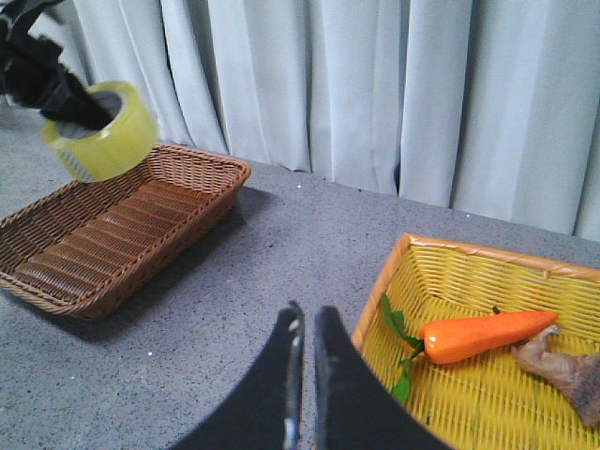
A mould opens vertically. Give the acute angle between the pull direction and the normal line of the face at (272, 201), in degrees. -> roughly 0°
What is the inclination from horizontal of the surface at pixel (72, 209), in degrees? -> roughly 67°
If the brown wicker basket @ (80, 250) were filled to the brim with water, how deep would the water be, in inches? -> roughly 2.2in
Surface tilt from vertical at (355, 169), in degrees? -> roughly 10°
